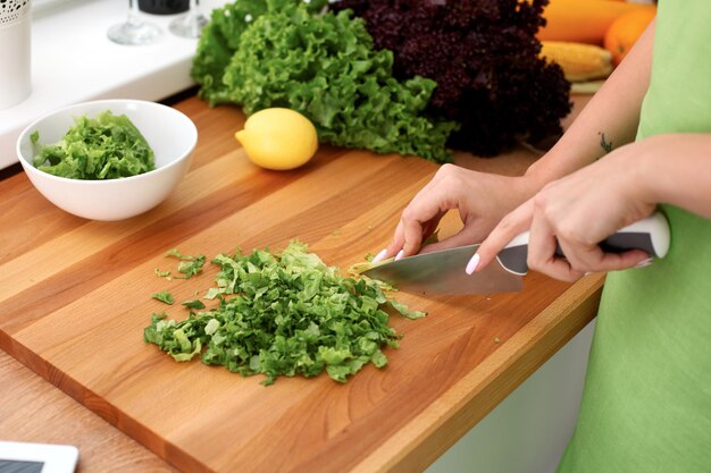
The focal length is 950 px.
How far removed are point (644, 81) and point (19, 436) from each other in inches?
32.3

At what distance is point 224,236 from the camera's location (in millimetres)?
1316

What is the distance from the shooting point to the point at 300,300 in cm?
111

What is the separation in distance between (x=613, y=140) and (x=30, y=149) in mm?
795

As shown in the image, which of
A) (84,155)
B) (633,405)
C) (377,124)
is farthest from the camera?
(377,124)

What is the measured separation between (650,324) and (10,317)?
2.45ft

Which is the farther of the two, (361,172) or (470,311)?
(361,172)

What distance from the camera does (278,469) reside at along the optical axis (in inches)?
37.2

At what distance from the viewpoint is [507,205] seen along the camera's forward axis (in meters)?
1.21

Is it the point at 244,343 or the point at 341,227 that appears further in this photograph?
the point at 341,227

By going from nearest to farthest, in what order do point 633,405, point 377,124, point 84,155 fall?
point 633,405 < point 84,155 < point 377,124

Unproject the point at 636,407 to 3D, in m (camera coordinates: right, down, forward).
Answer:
(0.31, 0.19, 1.06)

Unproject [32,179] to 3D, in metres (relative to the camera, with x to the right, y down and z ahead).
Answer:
(-0.44, -0.08, 1.28)

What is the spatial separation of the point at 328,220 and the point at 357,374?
0.34 m

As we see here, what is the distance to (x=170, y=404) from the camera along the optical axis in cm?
103

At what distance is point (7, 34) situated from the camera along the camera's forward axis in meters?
1.36

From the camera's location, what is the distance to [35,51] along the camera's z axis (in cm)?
164

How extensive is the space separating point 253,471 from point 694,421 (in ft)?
1.53

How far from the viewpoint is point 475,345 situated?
3.70 feet

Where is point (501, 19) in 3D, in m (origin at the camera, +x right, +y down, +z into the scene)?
(0.23, -0.35, 1.52)

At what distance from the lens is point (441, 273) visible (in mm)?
1176

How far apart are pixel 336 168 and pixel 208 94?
1.00 ft

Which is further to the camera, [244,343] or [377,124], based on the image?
[377,124]
